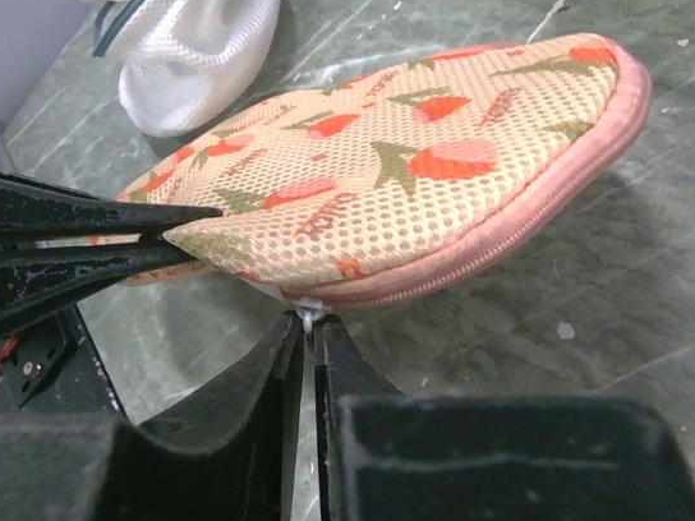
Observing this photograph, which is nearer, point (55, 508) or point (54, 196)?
point (55, 508)

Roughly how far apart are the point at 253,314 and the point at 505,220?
23.7 cm

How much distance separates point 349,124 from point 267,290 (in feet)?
0.27

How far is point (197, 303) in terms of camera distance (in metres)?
0.37

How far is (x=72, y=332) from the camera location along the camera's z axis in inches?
16.75

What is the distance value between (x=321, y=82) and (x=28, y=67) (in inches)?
17.40

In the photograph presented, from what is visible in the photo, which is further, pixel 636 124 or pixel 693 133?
pixel 693 133

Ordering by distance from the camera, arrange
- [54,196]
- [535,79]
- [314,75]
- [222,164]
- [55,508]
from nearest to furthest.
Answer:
[55,508]
[54,196]
[535,79]
[222,164]
[314,75]

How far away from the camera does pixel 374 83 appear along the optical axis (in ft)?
0.73

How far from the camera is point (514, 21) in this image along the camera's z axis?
0.31 meters

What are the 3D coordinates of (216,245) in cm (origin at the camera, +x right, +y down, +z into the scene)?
(-3.4, -0.4, 14.1)

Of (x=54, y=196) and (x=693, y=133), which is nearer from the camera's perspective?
(x=54, y=196)

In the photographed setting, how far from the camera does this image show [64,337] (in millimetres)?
416

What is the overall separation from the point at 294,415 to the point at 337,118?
0.463ft

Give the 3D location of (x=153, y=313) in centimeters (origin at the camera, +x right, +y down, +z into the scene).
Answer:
(-13.7, 3.7, 38.7)

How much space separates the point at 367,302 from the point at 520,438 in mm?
99

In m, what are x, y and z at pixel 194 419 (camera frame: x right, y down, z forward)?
(-0.021, 0.022, 0.074)

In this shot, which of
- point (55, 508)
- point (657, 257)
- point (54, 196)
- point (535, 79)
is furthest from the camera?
point (657, 257)

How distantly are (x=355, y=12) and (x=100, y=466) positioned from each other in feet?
1.30

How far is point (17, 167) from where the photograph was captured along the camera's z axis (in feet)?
1.90

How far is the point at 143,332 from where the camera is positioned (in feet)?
1.27

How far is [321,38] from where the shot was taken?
39.0cm

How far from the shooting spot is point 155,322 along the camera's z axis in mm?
383
